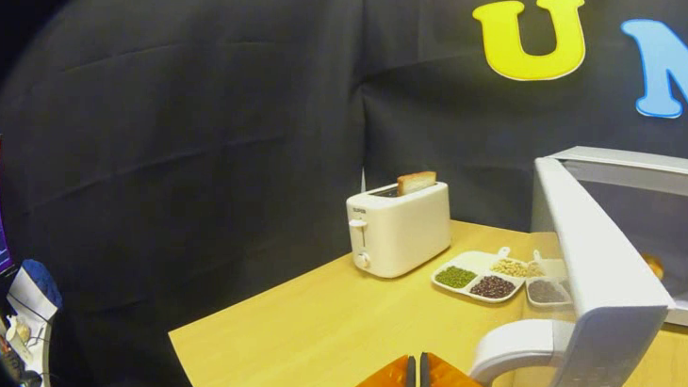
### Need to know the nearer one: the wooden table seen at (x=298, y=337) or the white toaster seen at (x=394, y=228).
The wooden table

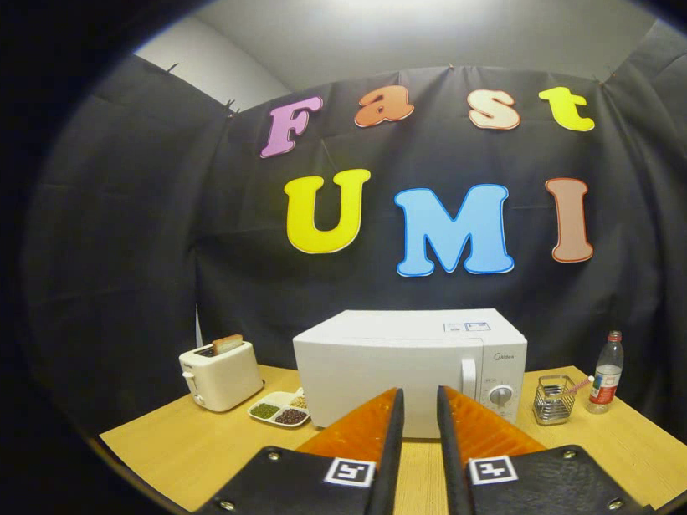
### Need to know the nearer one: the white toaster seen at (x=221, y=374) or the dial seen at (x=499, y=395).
The dial

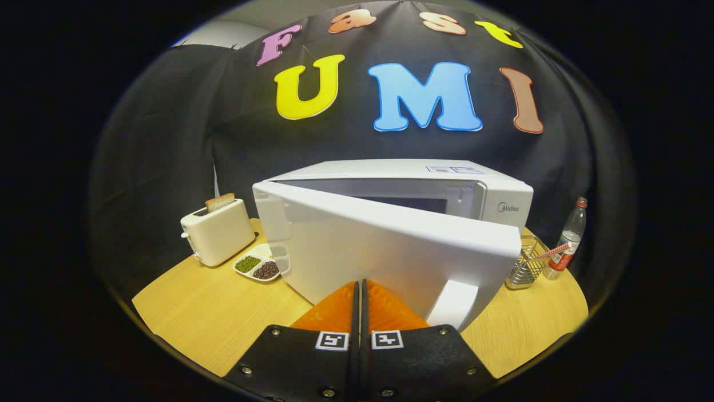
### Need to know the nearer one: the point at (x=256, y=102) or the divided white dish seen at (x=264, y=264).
The divided white dish seen at (x=264, y=264)

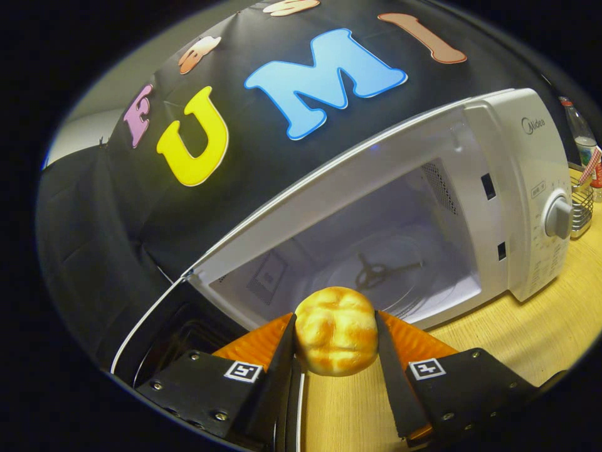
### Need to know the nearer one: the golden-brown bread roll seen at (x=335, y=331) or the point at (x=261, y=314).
The golden-brown bread roll seen at (x=335, y=331)

